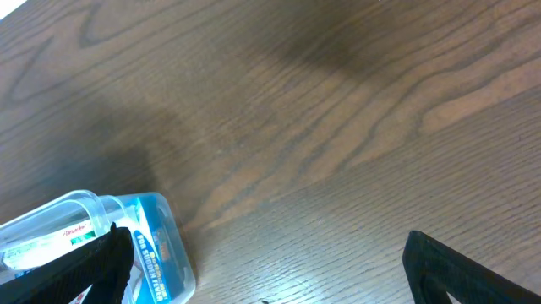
Operator: In the direction the gripper is pointing, how far off is the container at pixel (62, 225) in cm?
Robot: 10.3 cm
Operator: What's the left-right separation from the fingertips to the container at pixel (62, 225) in cm?
Robot: left 16.8 cm
